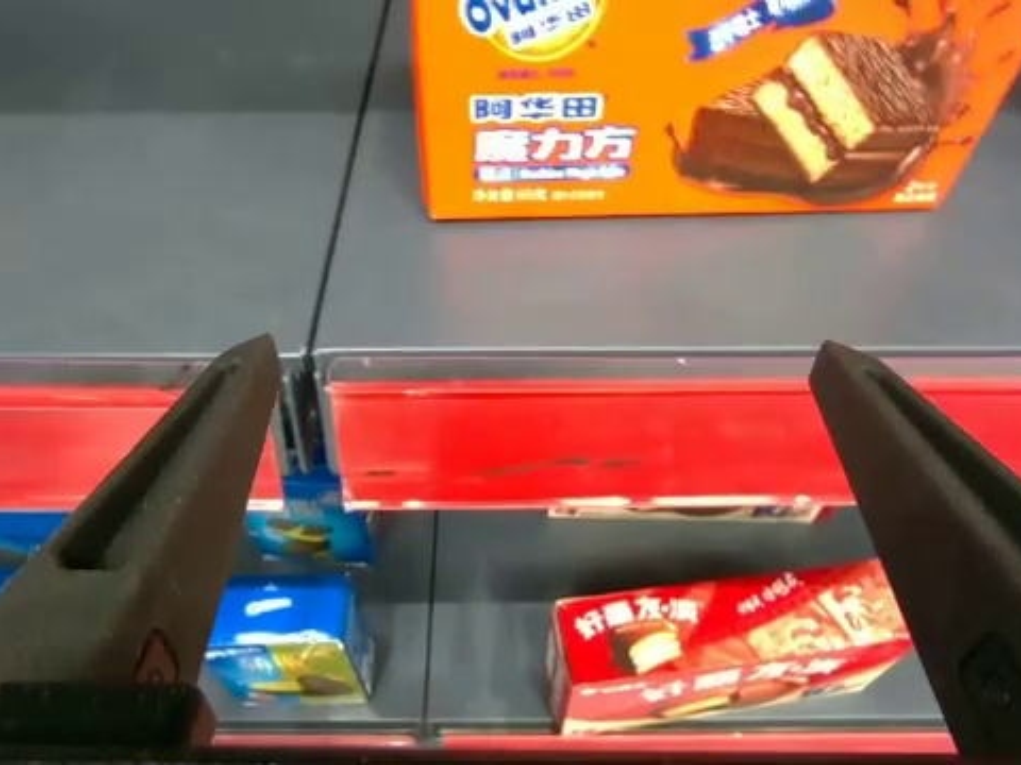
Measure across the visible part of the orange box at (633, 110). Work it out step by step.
True span: about 17.2 cm
Edges: (415, 110), (996, 110)
Span in pixels = 996 - 415 = 581 px
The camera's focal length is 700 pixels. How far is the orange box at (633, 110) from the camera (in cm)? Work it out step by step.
Depth = focal length * true span / span in pixels = 700 * 17.2 / 581 = 20.7 cm
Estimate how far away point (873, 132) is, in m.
0.210
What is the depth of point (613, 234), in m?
0.227
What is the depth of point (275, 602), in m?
0.424
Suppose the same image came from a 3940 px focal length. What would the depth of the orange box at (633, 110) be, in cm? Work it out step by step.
Depth = focal length * true span / span in pixels = 3940 * 17.2 / 581 = 116.6 cm
